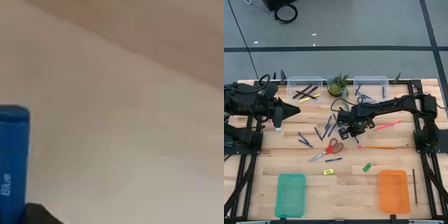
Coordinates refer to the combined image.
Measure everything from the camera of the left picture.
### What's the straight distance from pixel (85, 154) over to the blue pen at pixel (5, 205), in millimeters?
25 millimeters.

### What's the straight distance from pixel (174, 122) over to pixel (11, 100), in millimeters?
37 millimeters.

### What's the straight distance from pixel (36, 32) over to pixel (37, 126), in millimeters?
22 millimeters.

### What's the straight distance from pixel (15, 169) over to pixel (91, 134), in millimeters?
23 millimeters.

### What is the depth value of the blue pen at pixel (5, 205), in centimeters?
9.9 centimeters.

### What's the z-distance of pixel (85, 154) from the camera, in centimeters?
11.6 centimeters.

